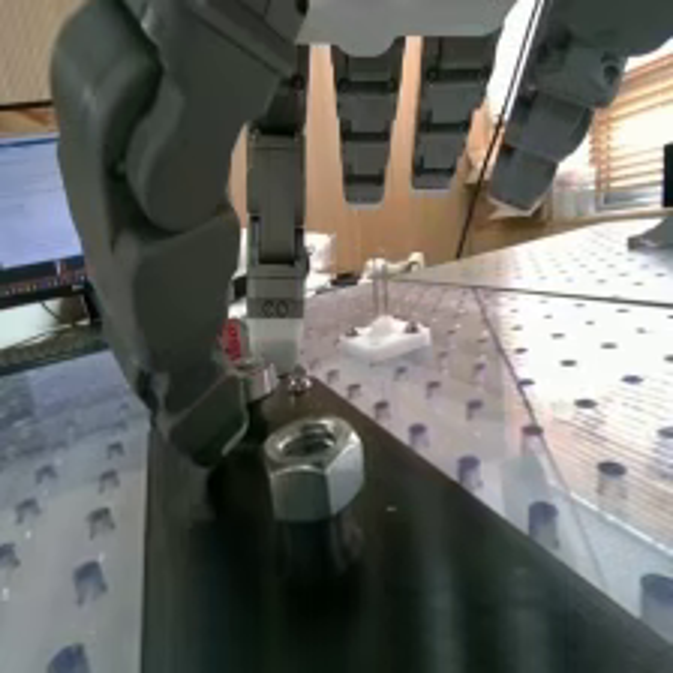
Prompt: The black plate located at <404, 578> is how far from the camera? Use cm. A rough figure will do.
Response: That's 7 centimeters.

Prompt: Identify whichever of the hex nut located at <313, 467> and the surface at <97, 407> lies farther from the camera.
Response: The surface at <97, 407>, I'd say.

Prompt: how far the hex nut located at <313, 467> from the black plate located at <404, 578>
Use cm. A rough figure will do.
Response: Close to 2 centimeters.

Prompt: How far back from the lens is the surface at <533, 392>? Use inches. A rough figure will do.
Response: I'd say 6 inches.

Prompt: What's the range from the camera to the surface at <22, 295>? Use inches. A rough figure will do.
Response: The camera is 35 inches from the surface at <22, 295>.

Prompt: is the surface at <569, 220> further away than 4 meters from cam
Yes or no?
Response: no

